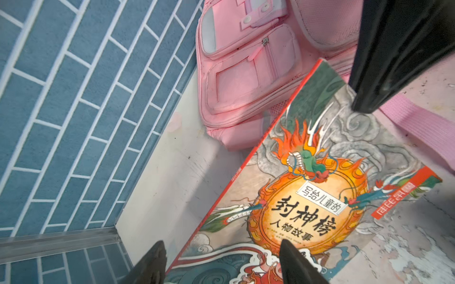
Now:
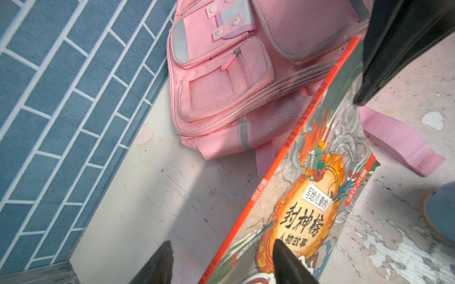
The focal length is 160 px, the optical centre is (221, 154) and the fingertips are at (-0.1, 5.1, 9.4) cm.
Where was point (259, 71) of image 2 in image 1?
[287, 62]
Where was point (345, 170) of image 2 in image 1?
[368, 179]
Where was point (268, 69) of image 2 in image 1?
[296, 60]
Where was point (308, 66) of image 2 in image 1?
[341, 57]
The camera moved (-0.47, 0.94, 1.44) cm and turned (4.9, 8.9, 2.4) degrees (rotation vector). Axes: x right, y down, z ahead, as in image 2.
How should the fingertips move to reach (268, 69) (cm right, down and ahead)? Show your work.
Same point in image 1: (296, 60)
Lens distortion: small
Corrected for the turn = (296, 60) rotated by (-4.9, -8.9, -2.4) degrees = (262, 80)
Disparity in y = 80 - 69 = 11 px
Pixels from centre = 80 - 154 = -74 px
Depth = (focal length * move down - pixels from centre * move ahead) / disparity = (160 * 0.94 - (-74) * 1.44) / 11 = (150.4 - (-106.56)) / 11 = 256.96 / 11 = 23.4 cm
Right of the camera ≈ 6.9 cm
Down from the camera ≈ -11.8 cm
From the fingertips = (right, down, depth) - fingertips = (6.9, -11.8, 23.4) - (-0.1, 5.1, 9.4) = (7.0, -16.9, 14.0) cm
Between the fingers? no
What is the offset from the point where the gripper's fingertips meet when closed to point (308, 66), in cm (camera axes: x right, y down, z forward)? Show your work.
Same point in image 1: (341, 57)
Lens distortion: small
Corrected for the turn = (341, 57) rotated by (-4.9, -8.9, -2.4) degrees = (299, 79)
Disparity in y = 79 - 66 = 13 px
Pixels from centre = 79 - 154 = -75 px
Depth = (focal length * move down - pixels from centre * move ahead) / disparity = (160 * 0.94 - (-75) * 1.44) / 13 = (150.4 - (-108)) / 13 = 258.4 / 13 = 19.9 cm
Right of the camera ≈ 10.9 cm
Down from the camera ≈ -10.5 cm
From the fingertips = (right, down, depth) - fingertips = (10.9, -10.5, 19.9) - (-0.1, 5.1, 9.4) = (11.0, -15.6, 10.5) cm
Between the fingers? no
